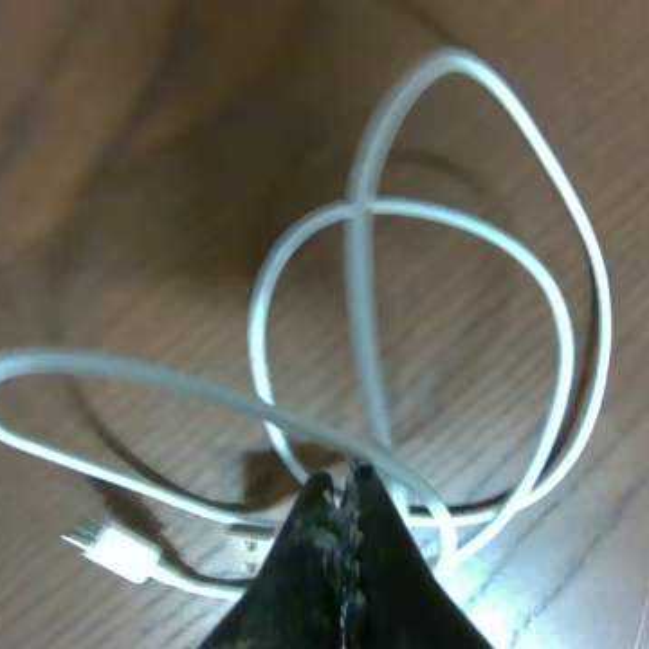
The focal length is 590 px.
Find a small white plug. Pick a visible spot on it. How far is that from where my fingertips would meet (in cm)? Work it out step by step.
Where the fingertips would meet: at (327, 536), depth ≈ 9.5 cm
Small white plug: at (114, 548), depth ≈ 16.1 cm
Forward = object depth − fingertip depth = 16.1 − 9.5 = 6.6 cm
Right of the fingertips ≈ -5.9 cm
Down from the fingertips ≈ 2.8 cm
Straight-line distance = √(forward² + right² + down²) = √(6.6² + (-5.9)² + 2.8²) = 9.3 cm
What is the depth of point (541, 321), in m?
0.156
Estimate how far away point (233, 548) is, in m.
0.161
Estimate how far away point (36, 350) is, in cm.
15.5
